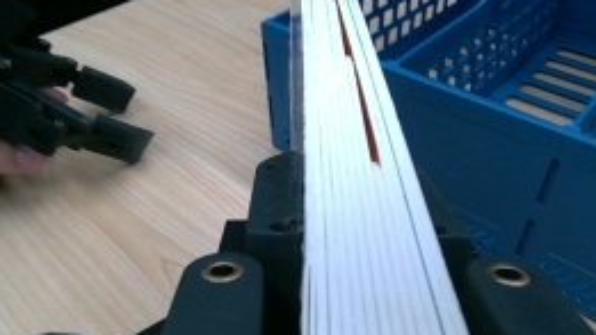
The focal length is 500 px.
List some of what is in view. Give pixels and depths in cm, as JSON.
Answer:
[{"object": "book", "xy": [361, 190], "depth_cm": 8.3}]

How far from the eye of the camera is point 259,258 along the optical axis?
83mm

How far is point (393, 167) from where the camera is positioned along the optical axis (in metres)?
0.09

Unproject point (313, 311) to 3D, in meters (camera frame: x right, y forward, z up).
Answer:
(0.002, 0.063, -0.018)

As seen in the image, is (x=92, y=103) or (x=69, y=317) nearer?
(x=69, y=317)

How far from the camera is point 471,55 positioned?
0.31m

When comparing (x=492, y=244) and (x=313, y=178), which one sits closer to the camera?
(x=313, y=178)

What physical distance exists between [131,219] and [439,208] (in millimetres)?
237

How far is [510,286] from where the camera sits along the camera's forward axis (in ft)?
0.24

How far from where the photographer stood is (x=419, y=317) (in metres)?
0.06

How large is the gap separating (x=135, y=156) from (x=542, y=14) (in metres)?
0.31

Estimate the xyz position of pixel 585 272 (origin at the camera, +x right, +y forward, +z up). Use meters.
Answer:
(0.127, 0.217, -0.046)

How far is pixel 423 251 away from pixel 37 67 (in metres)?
0.31

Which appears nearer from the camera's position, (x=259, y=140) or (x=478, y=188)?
(x=478, y=188)

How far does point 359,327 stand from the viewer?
0.06m

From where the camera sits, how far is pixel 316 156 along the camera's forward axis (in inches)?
3.58

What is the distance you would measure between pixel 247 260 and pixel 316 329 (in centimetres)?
2.1

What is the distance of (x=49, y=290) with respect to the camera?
0.25 metres
